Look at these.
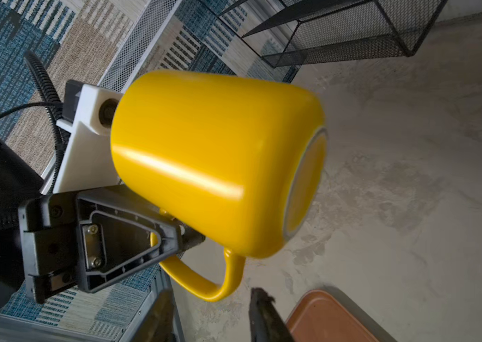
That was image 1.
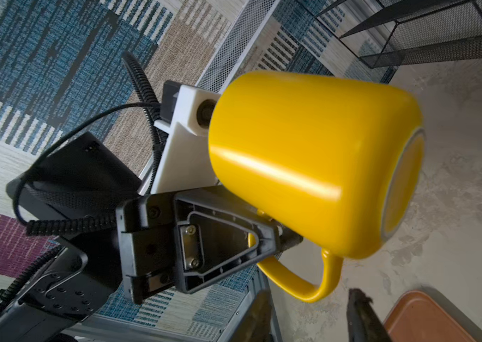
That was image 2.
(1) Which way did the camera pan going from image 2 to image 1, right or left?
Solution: right
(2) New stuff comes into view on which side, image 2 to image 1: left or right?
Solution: right
